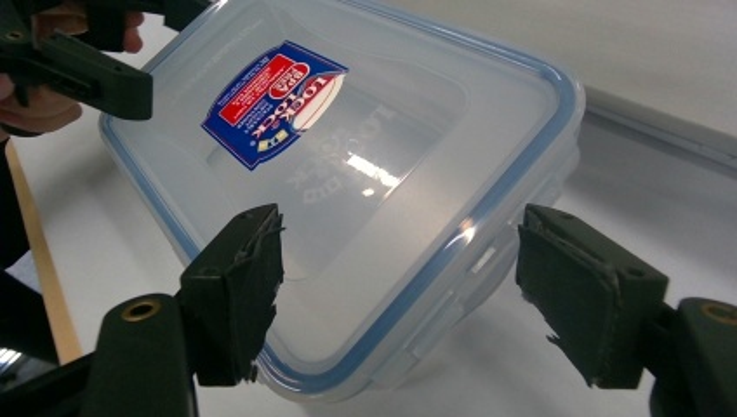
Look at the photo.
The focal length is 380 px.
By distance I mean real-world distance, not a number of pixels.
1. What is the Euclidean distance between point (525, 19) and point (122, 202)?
roughly 278 millimetres
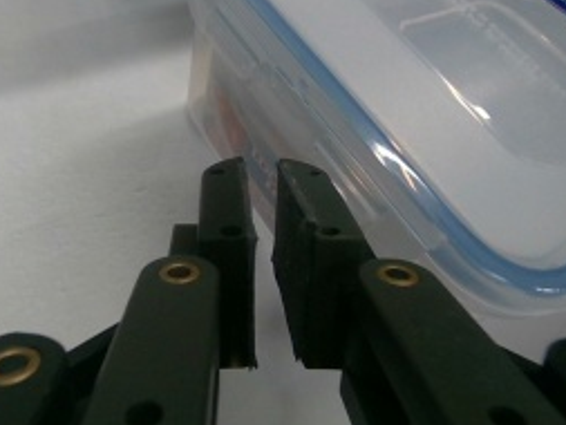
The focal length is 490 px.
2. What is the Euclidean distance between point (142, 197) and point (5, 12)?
roughly 97 millimetres
